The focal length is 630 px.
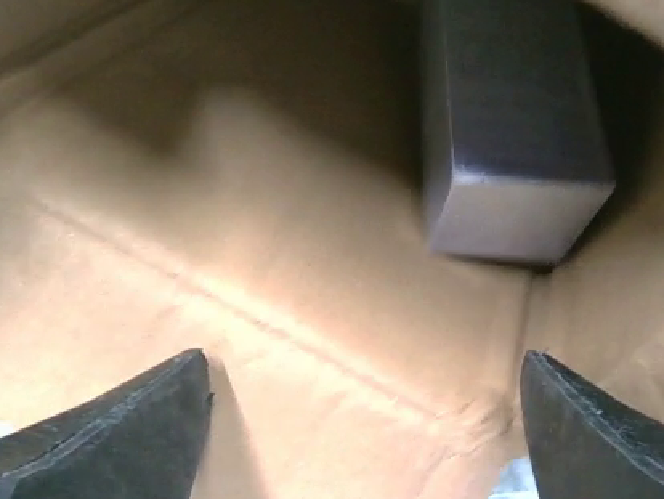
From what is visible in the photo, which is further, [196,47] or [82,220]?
[196,47]

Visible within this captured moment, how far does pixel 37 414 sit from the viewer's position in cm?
15.6

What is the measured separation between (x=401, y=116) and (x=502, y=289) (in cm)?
7.8

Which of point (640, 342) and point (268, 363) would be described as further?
point (268, 363)

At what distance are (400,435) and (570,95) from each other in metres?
0.11

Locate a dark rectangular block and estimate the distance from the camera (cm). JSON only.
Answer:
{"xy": [509, 117], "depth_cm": 17.0}

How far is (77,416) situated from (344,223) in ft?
0.32

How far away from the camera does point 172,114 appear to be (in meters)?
0.18

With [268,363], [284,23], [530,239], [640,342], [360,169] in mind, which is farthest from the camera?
[284,23]

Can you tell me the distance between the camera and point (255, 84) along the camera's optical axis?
8.19 inches

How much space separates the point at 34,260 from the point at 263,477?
76 mm

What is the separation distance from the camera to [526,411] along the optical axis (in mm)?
138

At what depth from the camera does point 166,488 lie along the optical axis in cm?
12.2

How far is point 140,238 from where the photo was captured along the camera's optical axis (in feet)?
0.51

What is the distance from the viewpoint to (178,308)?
0.506 feet

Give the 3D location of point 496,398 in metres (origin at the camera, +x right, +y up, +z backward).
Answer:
(0.042, -0.038, -0.156)

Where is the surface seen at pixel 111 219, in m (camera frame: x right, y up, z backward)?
(-0.053, 0.007, -0.156)

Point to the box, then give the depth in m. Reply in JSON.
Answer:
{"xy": [262, 228], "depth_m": 0.170}

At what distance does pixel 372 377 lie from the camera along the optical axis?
152 millimetres
